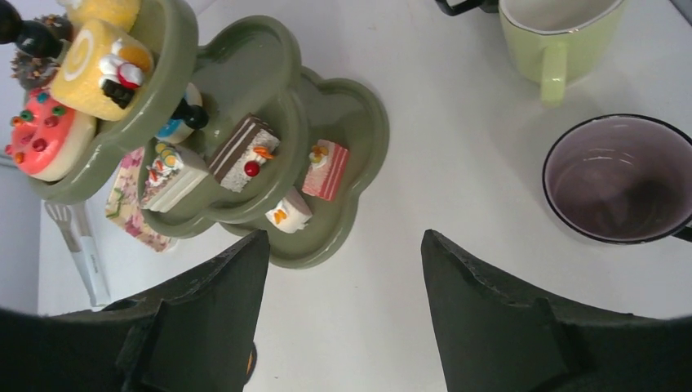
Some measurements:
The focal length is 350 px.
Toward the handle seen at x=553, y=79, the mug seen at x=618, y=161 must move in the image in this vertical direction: up.
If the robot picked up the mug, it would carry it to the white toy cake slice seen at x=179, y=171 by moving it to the left in the frame.
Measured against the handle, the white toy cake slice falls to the left in the image.
